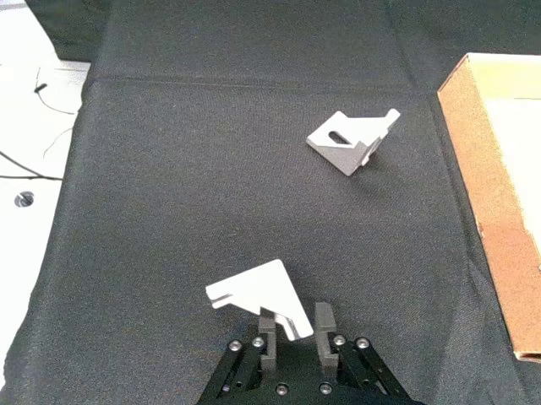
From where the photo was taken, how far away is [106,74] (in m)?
0.245

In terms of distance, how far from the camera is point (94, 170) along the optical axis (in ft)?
0.703

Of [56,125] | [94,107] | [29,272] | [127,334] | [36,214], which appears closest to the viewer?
[127,334]

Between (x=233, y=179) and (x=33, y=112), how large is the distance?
109.5cm

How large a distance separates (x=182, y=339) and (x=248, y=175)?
0.108 metres

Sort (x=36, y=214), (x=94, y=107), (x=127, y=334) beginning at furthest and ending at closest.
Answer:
(x=36, y=214), (x=94, y=107), (x=127, y=334)

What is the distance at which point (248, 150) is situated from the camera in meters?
0.231

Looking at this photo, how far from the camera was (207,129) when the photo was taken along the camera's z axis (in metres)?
0.235

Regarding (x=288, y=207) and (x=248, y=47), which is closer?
(x=288, y=207)

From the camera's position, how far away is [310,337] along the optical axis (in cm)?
18.7

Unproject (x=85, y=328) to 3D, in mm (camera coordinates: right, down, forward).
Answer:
(-99, 68, 178)

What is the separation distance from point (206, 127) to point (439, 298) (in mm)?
190

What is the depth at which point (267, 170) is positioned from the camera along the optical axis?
0.744 feet

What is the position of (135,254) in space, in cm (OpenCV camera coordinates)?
(-7.9, 3.0, 19.6)

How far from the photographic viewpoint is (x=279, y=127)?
0.793ft

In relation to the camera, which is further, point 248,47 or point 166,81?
point 248,47

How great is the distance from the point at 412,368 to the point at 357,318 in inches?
1.57

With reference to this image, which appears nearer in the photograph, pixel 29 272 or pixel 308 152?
pixel 308 152

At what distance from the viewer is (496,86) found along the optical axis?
0.257 metres

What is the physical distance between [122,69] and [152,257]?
0.149 meters

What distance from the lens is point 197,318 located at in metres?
0.186

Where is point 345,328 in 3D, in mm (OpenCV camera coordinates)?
(44, 73, 192)

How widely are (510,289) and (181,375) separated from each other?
197 mm
